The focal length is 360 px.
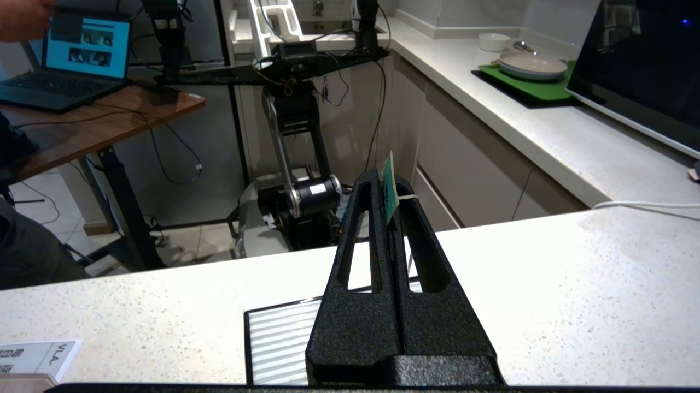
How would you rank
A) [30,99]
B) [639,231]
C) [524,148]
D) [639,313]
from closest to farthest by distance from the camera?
1. [639,313]
2. [639,231]
3. [524,148]
4. [30,99]

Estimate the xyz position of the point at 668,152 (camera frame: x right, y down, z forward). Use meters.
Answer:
(0.634, -0.103, 0.711)

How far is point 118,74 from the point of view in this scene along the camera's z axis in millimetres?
1026

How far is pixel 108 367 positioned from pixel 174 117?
0.73 meters

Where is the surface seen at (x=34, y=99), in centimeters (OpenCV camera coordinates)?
(-82.4, -27.2, 91.9)

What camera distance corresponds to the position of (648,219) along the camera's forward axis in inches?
21.44

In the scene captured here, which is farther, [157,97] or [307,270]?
[157,97]

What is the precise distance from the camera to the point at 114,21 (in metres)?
0.99

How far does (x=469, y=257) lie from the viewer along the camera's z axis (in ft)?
1.56

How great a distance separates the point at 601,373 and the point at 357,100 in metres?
1.42

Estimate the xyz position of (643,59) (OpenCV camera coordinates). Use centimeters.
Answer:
(58.7, -29.1, 71.4)

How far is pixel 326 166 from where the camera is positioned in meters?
1.28

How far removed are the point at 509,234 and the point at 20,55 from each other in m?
1.63

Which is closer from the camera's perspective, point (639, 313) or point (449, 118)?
point (639, 313)

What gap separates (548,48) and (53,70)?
1713 mm

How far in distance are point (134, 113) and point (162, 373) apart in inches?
31.06

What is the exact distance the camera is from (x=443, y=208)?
49.49 inches

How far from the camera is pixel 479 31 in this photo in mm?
1471

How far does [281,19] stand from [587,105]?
94.5 centimetres

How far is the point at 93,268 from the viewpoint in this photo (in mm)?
1487

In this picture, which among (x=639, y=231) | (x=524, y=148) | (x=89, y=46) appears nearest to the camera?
(x=639, y=231)

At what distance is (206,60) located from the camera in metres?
1.35

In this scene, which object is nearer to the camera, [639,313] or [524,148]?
[639,313]
